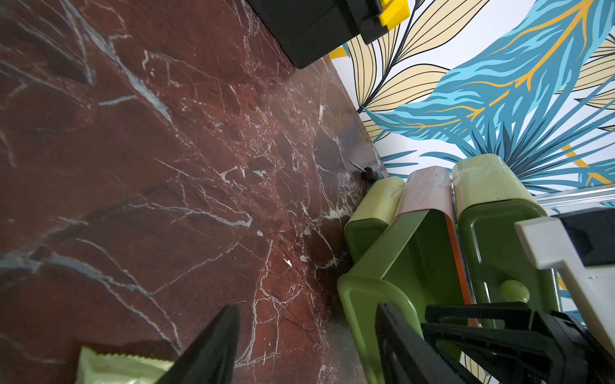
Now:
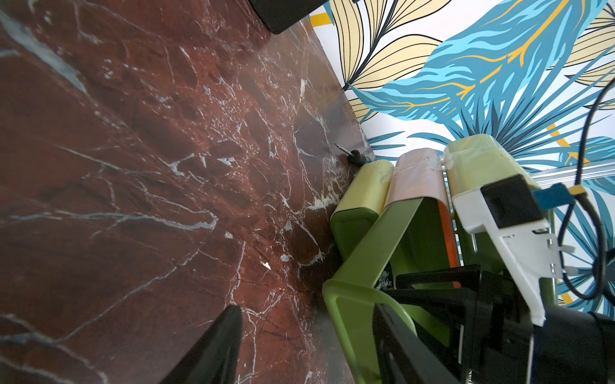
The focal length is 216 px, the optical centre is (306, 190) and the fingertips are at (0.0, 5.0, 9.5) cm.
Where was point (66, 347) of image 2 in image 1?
[154, 299]
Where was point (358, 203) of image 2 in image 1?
[370, 214]
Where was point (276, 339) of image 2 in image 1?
[295, 328]
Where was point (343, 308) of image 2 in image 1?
[355, 302]
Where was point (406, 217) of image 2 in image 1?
[413, 224]
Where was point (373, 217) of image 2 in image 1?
[383, 226]
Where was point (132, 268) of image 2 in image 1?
[194, 249]
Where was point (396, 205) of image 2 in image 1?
[405, 216]
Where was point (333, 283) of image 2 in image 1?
[347, 277]
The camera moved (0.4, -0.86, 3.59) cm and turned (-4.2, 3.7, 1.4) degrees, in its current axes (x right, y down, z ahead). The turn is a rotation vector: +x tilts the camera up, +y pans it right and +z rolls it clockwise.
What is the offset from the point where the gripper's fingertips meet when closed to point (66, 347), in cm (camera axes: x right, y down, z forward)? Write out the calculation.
In image 1: (154, 299)
Lens distortion: small
Without the rotation = (154, 299) rotated by (4.2, -3.7, -1.4) degrees = (141, 288)
Disparity in x = 141 − 66 = 75 px
Pixels from centre = 141 − 306 = -165 px
Depth = (focal length × move right − pixels from centre × move ahead) / disparity = (216 × 0.4 − (-165) × 3.59) / 75 = (86.4 − (-592.35)) / 75 = 678.75 / 75 = 9.1 cm
Right of the camera ≈ -10.2 cm
Down from the camera ≈ 6.2 cm
From the fingertips = (right, down, depth) − fingertips = (-10.2, 6.2, 9.1) − (0.0, 5.0, 9.5) = (-10.2, 1.2, -0.4) cm
If I closed now, would that point be between the fingertips? no
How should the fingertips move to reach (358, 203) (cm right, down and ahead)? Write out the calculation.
In image 1: (370, 214)
Lens distortion: small
Without the rotation = (370, 214) rotated by (4.2, -3.7, -1.4) degrees = (355, 196)
Disparity in y = 196 − 203 = -7 px, too small to triangulate
Depth by eye ≈ 29.2 cm
Right of the camera ≈ 7.0 cm
Down from the camera ≈ 1.5 cm
From the fingertips = (right, down, depth) − fingertips = (7.0, 1.5, 29.2) − (0.0, 5.0, 9.5) = (7.0, -3.5, 19.7) cm
If I closed now, would that point be between the fingertips? no
